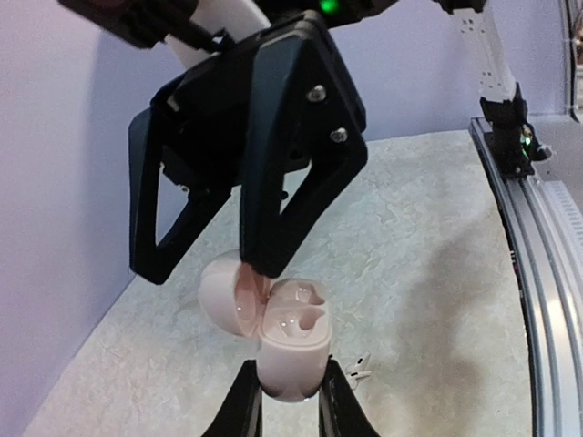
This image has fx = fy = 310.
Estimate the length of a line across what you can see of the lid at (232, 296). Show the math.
Physical size ≈ 1.8 cm
Edges: (212, 320), (254, 272)
Size in the image = √((254 - 212)² + (320 - 272)²) = 64 px
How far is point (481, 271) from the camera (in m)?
0.35
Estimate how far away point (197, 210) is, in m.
0.15
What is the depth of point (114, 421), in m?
0.32
